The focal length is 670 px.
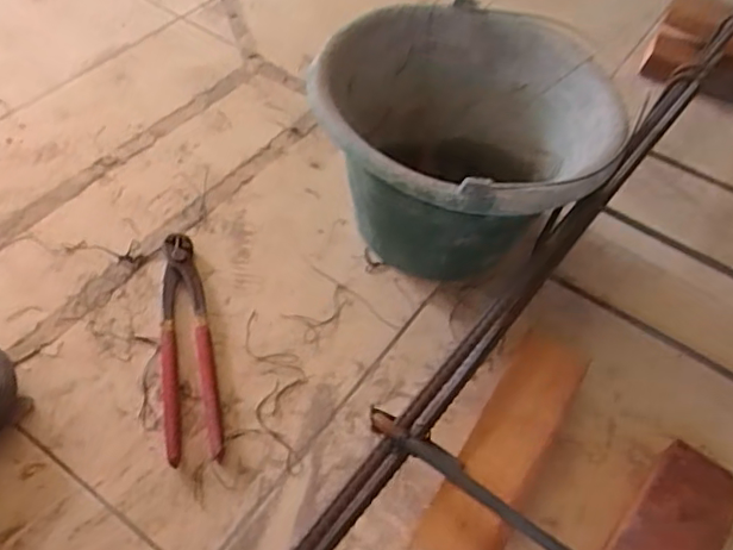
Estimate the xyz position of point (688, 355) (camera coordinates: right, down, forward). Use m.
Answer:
(0.303, 0.076, 0.642)

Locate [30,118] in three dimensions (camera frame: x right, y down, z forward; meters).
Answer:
(-0.382, -0.178, 0.747)

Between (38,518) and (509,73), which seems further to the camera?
(509,73)

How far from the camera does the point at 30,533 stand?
0.47 meters

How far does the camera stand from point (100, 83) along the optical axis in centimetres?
80.4

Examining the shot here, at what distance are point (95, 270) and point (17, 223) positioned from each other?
0.11 m

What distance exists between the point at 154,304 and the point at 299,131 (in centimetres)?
28.6

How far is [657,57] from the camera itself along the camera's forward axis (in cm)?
97.2

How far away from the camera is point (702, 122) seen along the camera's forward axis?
2.867 feet

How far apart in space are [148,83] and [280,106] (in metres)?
0.17

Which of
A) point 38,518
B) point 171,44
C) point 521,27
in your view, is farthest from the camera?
point 171,44

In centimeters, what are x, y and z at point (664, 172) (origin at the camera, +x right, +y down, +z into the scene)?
(35.0, -12.1, 80.1)

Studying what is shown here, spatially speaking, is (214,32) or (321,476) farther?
(214,32)

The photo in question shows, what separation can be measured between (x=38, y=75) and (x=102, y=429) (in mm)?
488

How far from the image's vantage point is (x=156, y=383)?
55.6cm

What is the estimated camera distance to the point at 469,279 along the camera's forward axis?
2.190 feet

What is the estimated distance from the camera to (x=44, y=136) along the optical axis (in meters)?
0.73

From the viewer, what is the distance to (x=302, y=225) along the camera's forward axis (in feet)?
2.28

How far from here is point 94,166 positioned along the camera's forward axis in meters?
0.71

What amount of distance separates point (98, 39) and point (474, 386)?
0.67 meters

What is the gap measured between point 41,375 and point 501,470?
0.38 metres

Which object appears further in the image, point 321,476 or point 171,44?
point 171,44

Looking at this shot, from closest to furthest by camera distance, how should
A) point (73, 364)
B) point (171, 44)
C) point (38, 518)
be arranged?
point (38, 518), point (73, 364), point (171, 44)
